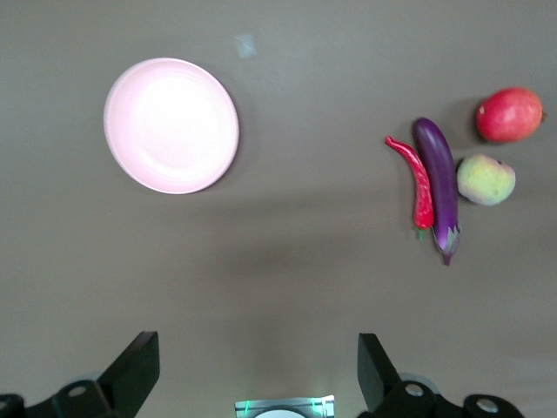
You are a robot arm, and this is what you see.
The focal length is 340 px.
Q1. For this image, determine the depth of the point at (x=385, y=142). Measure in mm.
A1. 531 millimetres

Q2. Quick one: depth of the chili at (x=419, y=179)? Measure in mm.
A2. 528 millimetres

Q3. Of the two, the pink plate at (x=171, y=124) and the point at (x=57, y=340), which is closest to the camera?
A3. The pink plate at (x=171, y=124)

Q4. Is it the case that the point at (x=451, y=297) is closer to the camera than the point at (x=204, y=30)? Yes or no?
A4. No

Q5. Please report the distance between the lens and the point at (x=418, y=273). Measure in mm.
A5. 588 millimetres

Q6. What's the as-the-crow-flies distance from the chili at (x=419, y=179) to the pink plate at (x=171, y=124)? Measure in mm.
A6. 395 millimetres

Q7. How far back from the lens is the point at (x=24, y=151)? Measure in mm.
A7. 538 millimetres

